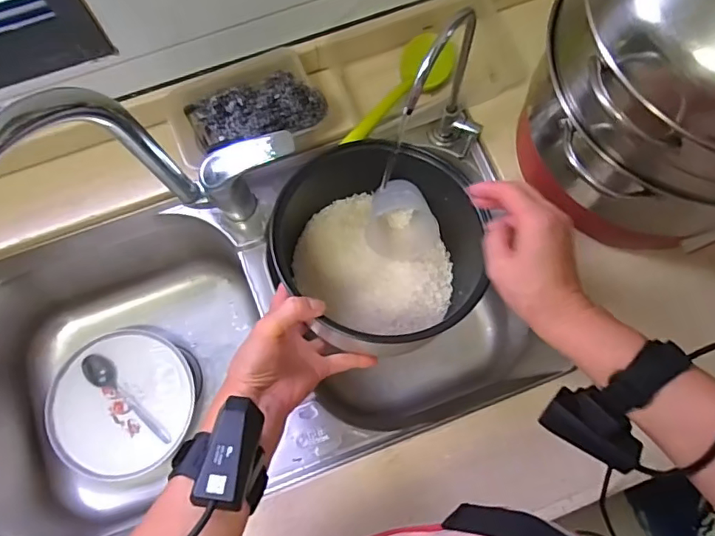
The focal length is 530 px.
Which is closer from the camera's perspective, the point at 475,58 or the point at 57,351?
the point at 475,58

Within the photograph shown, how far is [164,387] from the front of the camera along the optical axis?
771 millimetres

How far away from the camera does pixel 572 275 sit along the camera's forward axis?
407mm

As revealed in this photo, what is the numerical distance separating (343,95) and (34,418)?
60.8 centimetres

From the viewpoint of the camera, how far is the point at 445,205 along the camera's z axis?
0.564 meters

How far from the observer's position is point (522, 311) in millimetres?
409

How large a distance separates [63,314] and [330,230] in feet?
1.479

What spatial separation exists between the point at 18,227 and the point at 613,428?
72.7 cm

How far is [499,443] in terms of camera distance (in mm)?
565

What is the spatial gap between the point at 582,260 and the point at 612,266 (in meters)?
0.033

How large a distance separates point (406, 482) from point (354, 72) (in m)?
0.498

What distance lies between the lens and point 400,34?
2.188ft

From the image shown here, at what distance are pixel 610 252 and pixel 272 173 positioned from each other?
405mm

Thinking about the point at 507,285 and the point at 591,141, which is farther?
the point at 591,141

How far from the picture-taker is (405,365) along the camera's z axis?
0.759m

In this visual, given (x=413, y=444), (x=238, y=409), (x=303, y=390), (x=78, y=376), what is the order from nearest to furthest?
1. (x=238, y=409)
2. (x=303, y=390)
3. (x=413, y=444)
4. (x=78, y=376)

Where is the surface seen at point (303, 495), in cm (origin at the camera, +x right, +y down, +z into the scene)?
(-5.6, 23.7, 55.3)

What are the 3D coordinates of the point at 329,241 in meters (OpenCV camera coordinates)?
(-0.030, -0.030, 0.580)

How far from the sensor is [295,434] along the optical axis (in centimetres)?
59.9

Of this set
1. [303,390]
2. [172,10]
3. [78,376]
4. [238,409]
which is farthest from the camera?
[78,376]

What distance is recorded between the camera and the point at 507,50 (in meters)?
0.697

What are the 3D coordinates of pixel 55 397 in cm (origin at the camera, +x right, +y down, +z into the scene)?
(-42.5, 18.3, 74.8)

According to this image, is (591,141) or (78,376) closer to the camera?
(591,141)
